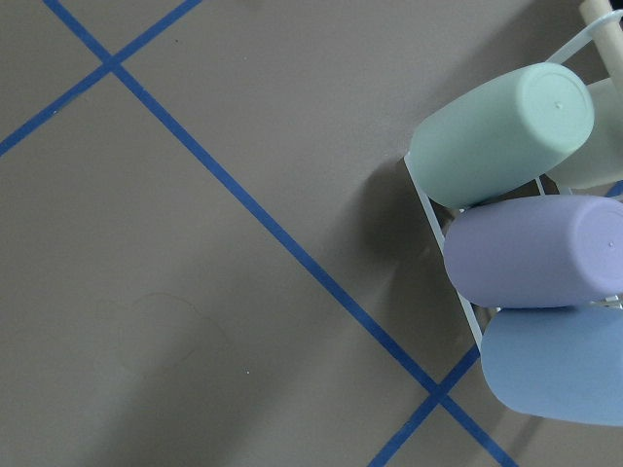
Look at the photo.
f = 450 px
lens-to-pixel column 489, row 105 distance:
26.2 centimeters
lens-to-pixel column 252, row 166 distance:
39.0 centimeters
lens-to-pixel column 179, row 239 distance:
37.4 centimeters
